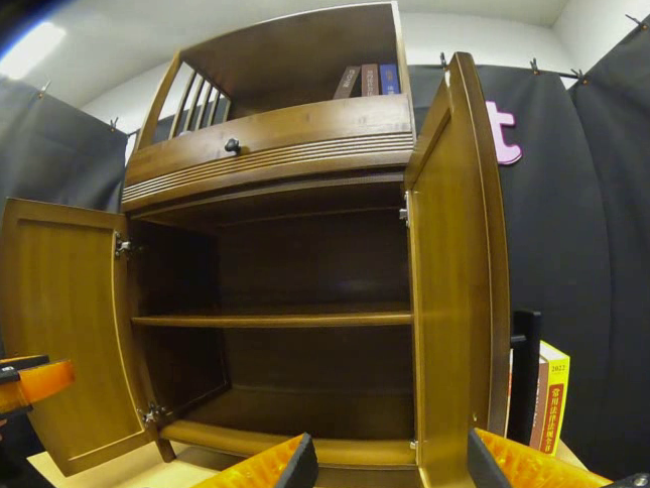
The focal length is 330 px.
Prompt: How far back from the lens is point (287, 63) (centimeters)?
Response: Close to 86.4 centimeters.

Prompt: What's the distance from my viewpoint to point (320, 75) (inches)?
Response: Depth: 36.8 inches.

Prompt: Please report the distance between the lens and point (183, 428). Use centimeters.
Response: I'd estimate 54.8 centimeters.

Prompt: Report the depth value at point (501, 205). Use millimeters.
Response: 155 millimeters, roughly.

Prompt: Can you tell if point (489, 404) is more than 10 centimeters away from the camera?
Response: yes

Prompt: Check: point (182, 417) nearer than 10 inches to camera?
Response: no

